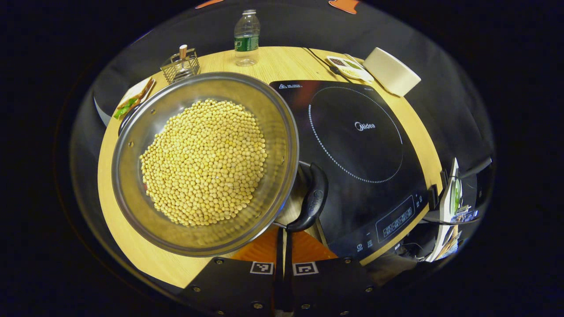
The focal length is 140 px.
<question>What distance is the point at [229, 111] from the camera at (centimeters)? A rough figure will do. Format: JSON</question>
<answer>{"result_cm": 18}</answer>
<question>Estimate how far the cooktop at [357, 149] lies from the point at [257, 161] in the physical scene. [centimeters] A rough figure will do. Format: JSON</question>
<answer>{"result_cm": 12}</answer>
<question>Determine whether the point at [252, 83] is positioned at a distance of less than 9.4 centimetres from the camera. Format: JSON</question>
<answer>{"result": false}</answer>
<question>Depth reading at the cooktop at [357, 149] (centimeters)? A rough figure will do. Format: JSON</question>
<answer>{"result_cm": 15}</answer>
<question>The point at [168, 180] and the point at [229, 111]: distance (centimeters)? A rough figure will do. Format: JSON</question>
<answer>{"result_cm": 13}</answer>
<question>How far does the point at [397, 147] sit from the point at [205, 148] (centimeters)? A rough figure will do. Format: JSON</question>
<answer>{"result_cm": 27}</answer>
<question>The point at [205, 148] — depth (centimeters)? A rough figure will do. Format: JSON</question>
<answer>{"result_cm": 16}</answer>
